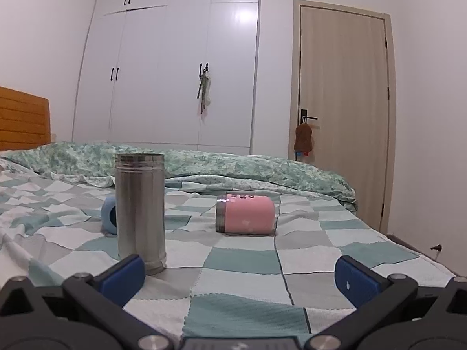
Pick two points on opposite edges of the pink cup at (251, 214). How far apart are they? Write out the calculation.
Actual size ≈ 11.6 cm
Edge pixels: (216, 213), (275, 215)
Size in the image = sqrt((275 - 216)^2 + (215 - 213)^2) = 59 px
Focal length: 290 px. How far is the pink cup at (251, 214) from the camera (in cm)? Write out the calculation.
Depth = focal length * actual size / size in the image = 290 * 11.6 / 59 = 57.0 cm
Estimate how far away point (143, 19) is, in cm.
234.0
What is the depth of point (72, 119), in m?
2.45
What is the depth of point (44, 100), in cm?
196.3
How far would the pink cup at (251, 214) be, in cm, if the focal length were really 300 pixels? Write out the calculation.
Depth = focal length * actual size / size in the image = 300 * 11.6 / 59 = 59.0 cm
